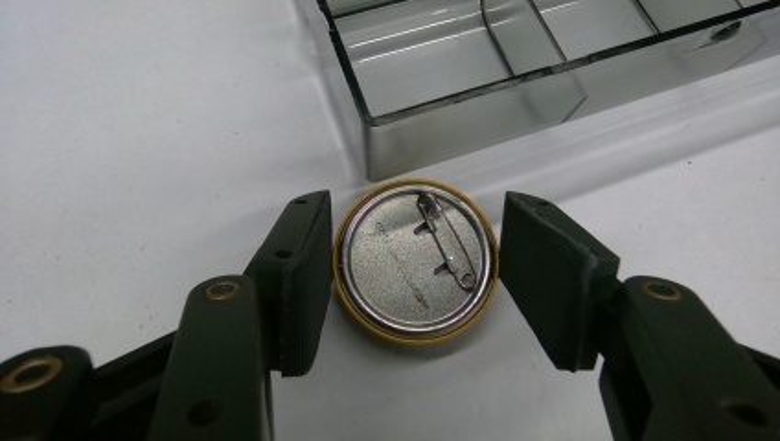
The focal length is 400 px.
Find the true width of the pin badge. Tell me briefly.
The true width of the pin badge is 4.0 cm.
